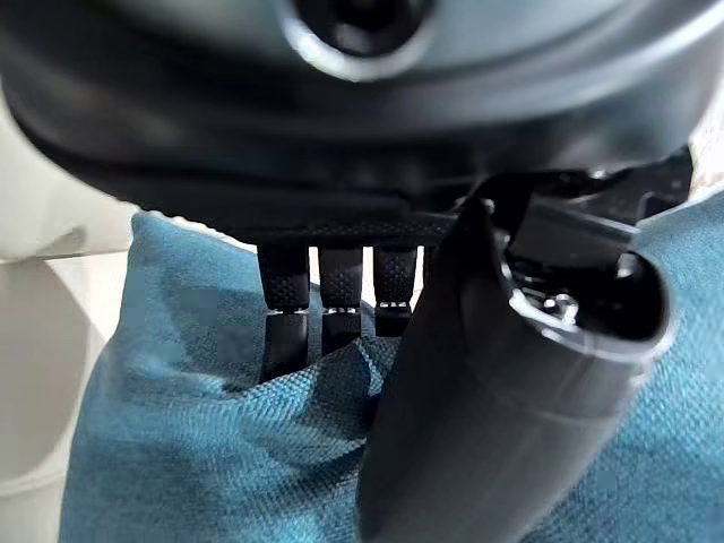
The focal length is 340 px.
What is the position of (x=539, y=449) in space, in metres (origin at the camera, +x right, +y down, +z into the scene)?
(0.029, 0.030, 0.063)

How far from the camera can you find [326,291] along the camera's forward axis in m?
0.14

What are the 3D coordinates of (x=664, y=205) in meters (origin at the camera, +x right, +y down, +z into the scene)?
(0.059, -0.016, 0.071)

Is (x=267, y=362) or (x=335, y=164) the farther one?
(x=267, y=362)

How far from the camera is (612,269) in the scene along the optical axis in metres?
0.07

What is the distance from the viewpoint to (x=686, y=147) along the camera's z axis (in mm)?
63

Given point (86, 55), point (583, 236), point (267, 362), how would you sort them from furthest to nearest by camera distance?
point (267, 362)
point (583, 236)
point (86, 55)

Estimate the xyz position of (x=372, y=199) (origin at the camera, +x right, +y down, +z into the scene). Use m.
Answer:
(-0.001, -0.016, 0.065)

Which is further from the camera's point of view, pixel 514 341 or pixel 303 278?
pixel 303 278

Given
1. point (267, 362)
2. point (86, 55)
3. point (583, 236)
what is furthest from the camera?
point (267, 362)

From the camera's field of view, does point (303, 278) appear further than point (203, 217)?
Yes

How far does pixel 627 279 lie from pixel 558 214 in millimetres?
21

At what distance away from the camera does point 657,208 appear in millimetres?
72

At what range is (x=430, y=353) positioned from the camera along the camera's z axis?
2.77 inches

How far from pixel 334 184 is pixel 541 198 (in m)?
0.04

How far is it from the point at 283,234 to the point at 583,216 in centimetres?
6.7

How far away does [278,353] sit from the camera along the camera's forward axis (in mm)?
120

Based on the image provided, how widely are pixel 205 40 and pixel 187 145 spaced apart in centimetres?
1.6

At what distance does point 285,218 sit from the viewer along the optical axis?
0.243ft

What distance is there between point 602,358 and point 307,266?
0.313 ft

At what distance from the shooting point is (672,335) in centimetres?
6.1

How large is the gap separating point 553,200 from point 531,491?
2.23 inches

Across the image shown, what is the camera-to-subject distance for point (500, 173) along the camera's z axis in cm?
6.2
